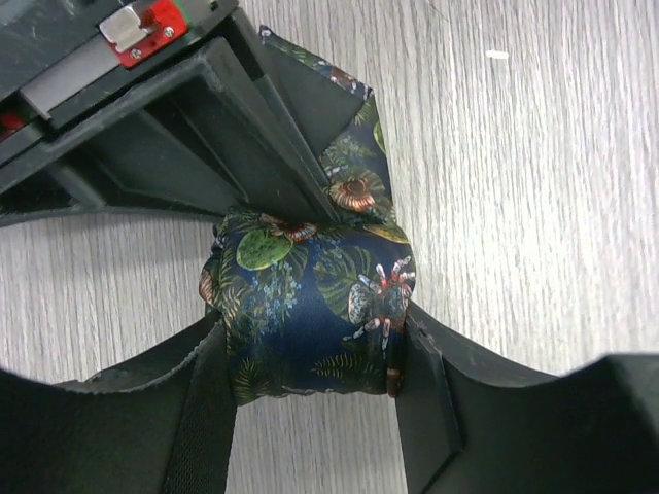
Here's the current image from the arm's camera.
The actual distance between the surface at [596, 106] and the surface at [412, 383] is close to 5.5 in.
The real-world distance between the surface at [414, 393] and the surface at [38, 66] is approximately 4.7 in.
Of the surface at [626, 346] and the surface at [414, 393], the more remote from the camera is the surface at [626, 346].
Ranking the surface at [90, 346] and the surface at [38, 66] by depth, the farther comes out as the surface at [90, 346].
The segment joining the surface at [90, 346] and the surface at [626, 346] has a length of 9.1 in.
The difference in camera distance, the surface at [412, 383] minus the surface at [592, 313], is -2.1 in.
